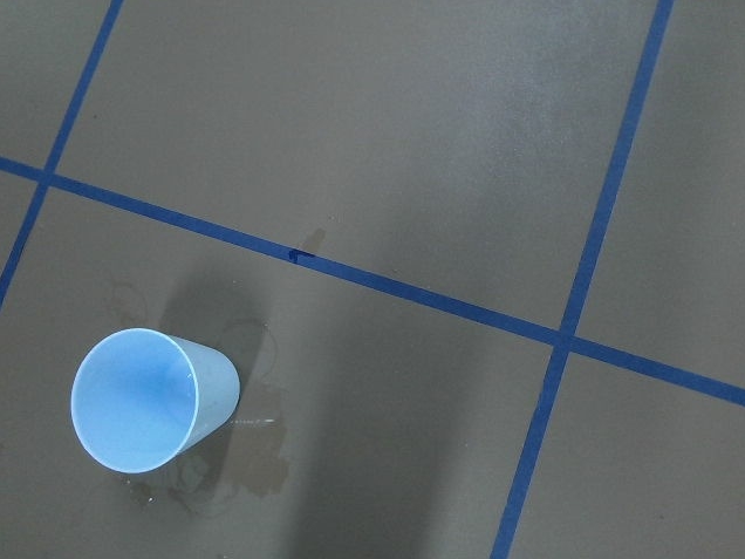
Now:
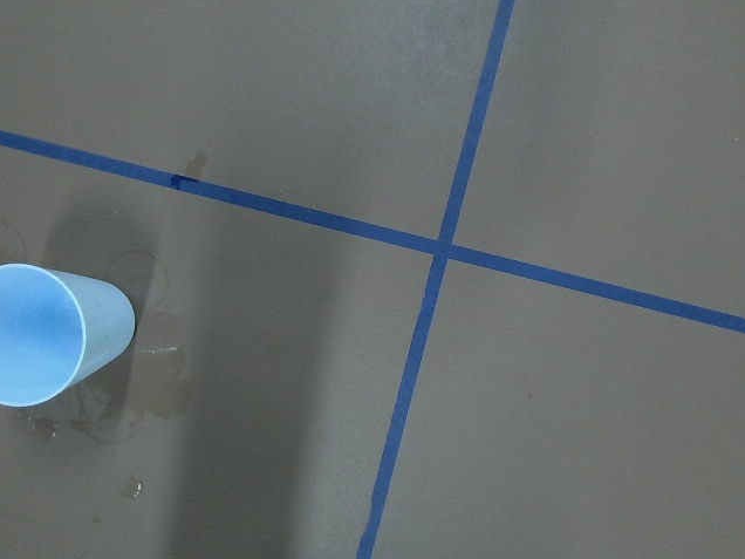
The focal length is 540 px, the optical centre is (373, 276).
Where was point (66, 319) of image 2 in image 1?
[175, 384]
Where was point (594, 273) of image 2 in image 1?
[739, 380]
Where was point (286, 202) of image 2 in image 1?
[400, 281]
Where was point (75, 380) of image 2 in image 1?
[183, 448]
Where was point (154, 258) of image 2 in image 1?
[264, 329]
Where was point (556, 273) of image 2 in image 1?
[694, 377]
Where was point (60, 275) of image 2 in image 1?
[178, 342]
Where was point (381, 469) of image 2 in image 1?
out of view
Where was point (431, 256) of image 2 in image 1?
[551, 347]
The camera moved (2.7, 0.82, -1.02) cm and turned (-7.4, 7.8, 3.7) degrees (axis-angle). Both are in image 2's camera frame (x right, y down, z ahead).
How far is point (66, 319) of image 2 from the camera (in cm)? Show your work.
Match in image 1: (175, 384)
Lens distortion: small
Without the rotation = (175, 384) rotated by (7.4, -7.8, -3.7) degrees = (97, 333)
Disparity in x = 97 - 66 = 31 px
Pixels from centre = 97 - 373 = -276 px
Depth = (focal length * move right - pixels from centre * move ahead) / disparity = (540 * 2.7 - (-276) * (-1.02)) / 31 = (1458 - 281.52) / 31 = 1176.48 / 31 = 38.0 cm
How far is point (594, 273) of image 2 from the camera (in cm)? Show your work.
Match in image 1: (739, 380)
Lens distortion: small
Without the rotation = (739, 380) rotated by (7.4, -7.8, -3.7) degrees = (640, 284)
Disparity in x = 640 - 594 = 46 px
Pixels from centre = 640 - 373 = 267 px
Depth = (focal length * move right - pixels from centre * move ahead) / disparity = (540 * 2.7 - 267 * (-1.02)) / 46 = (1458 - (-272.34)) / 46 = 1730.34 / 46 = 37.6 cm
